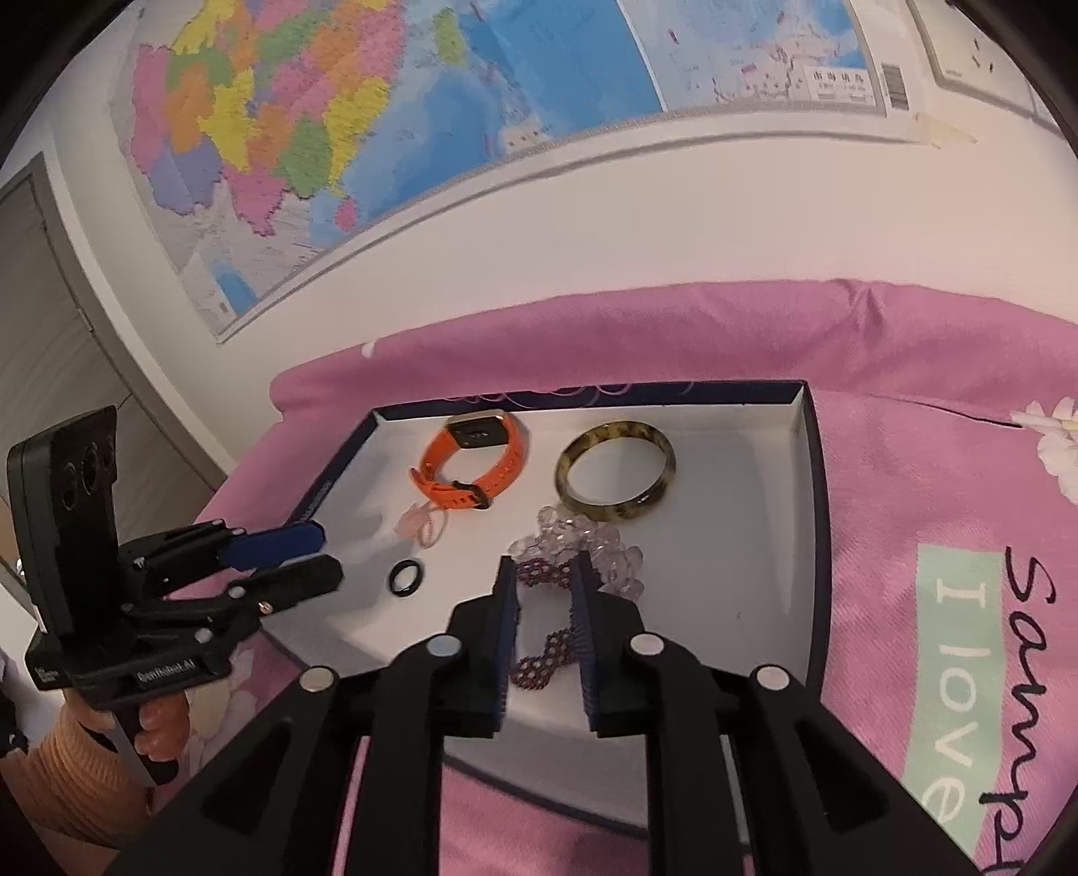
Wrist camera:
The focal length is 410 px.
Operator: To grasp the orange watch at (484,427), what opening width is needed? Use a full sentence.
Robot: The orange watch at (484,427) is roughly 2.7 in across.
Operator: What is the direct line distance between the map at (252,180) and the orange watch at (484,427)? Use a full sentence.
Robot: From the map at (252,180) to the orange watch at (484,427) it is 15.6 in.
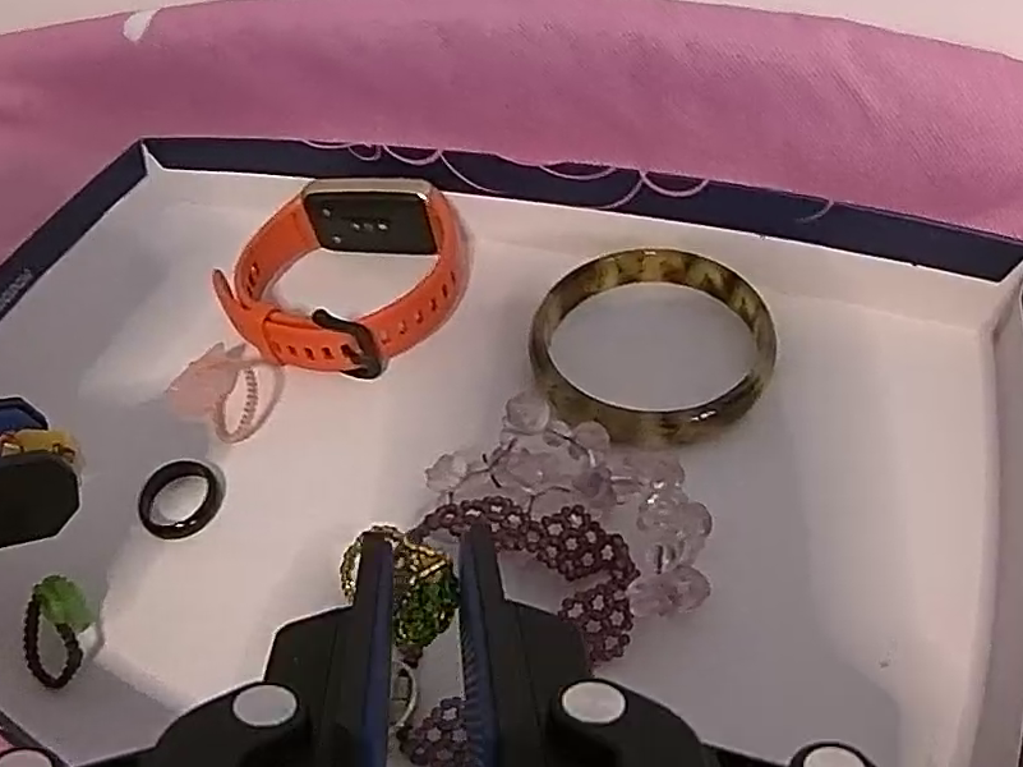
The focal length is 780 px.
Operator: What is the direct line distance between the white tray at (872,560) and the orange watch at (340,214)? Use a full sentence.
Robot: From the white tray at (872,560) to the orange watch at (340,214) it is 6.8 in.
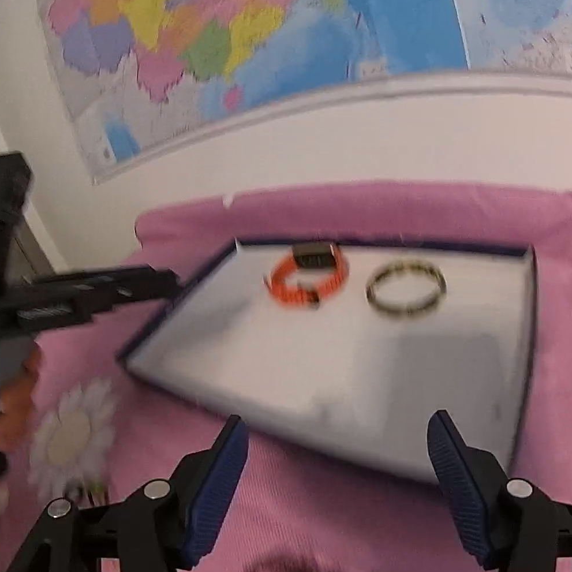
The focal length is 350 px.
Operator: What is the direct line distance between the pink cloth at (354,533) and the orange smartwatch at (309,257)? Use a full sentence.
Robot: From the pink cloth at (354,533) to the orange smartwatch at (309,257) it is 9.3 in.
